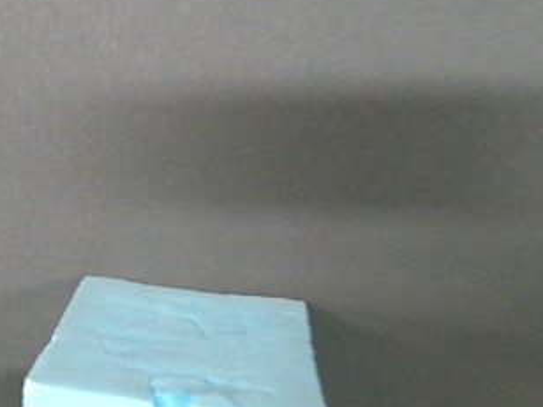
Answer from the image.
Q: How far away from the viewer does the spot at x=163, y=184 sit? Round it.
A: roughly 17 centimetres
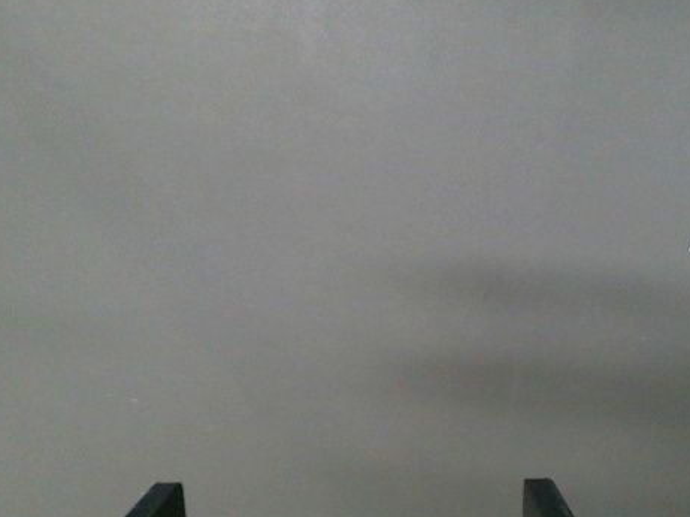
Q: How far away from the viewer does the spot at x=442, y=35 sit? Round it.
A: roughly 47 centimetres
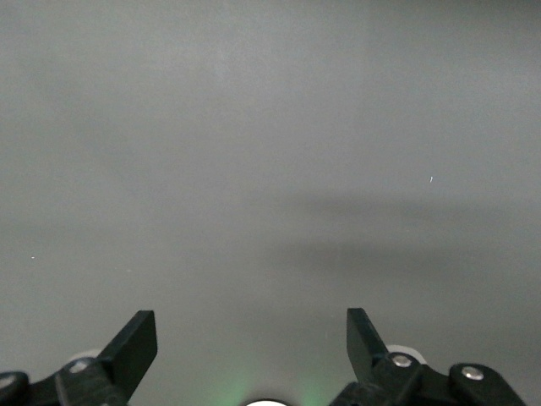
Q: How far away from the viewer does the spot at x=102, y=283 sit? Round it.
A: roughly 61 centimetres
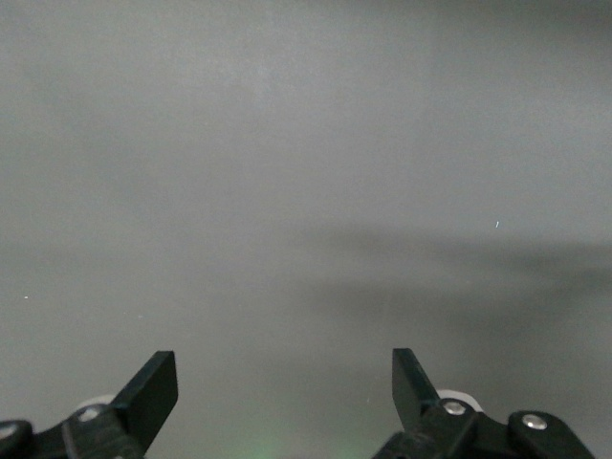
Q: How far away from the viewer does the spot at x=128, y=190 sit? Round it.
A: roughly 53 centimetres
